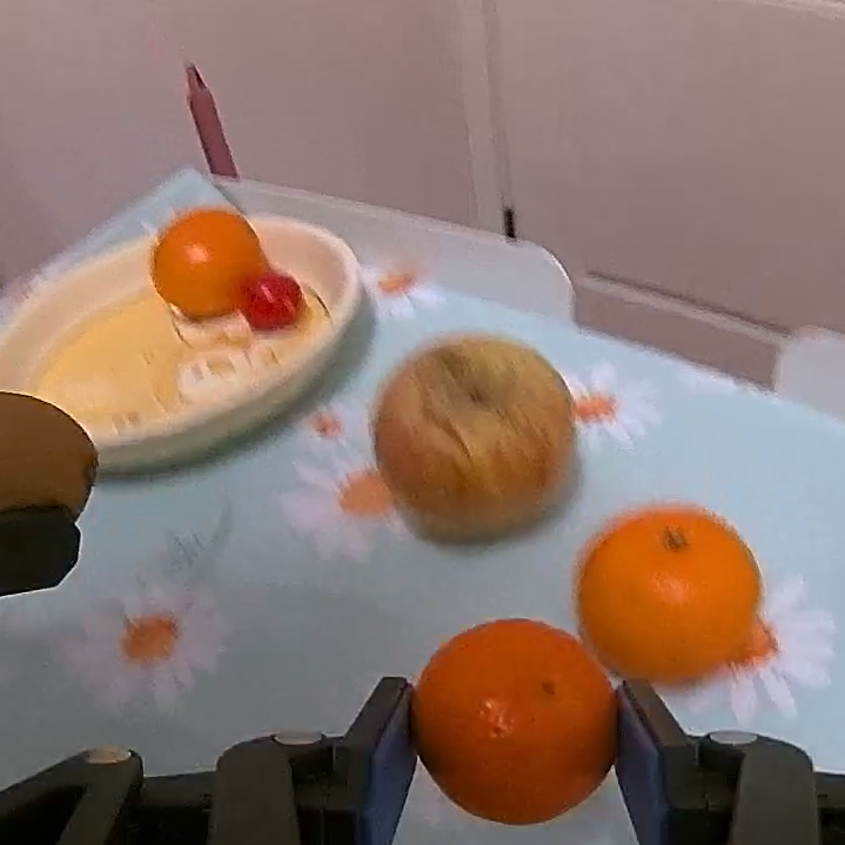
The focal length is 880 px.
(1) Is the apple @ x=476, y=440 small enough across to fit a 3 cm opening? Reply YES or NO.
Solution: NO
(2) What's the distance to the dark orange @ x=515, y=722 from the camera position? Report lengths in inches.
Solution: 4.9 in
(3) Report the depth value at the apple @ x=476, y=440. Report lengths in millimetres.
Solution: 283 mm
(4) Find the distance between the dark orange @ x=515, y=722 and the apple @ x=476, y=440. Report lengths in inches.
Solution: 6.6 in
